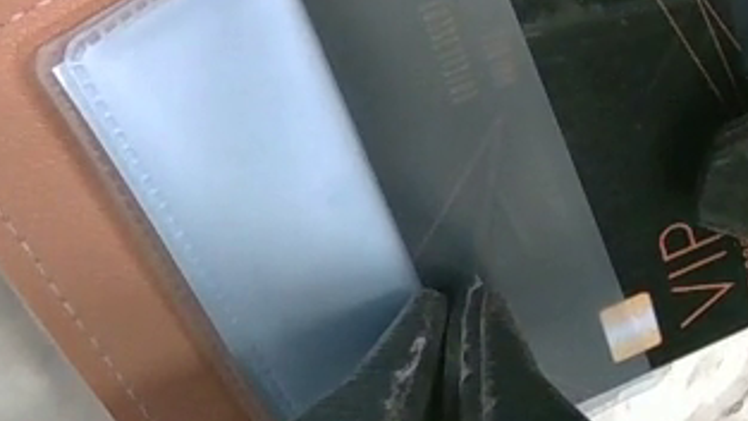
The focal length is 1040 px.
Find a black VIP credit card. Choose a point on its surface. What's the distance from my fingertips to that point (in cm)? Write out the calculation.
Where the fingertips would meet: pixel (456, 313), depth ~ 14.9 cm
Black VIP credit card: pixel (514, 1), depth ~ 13.4 cm
Ahead = object depth - fingertip depth = 13.4 - 14.9 = -1.5 cm
Right of the fingertips ~ 0.8 cm
Down from the fingertips ~ -4.2 cm
Total distance = sqrt(ahead**2 + right**2 + down**2) = sqrt((-1.5)**2 + 0.8**2 + (-4.2)**2) = 4.5 cm
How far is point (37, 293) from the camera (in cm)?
11.9
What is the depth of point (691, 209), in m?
0.154
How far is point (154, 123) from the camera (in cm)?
12.0
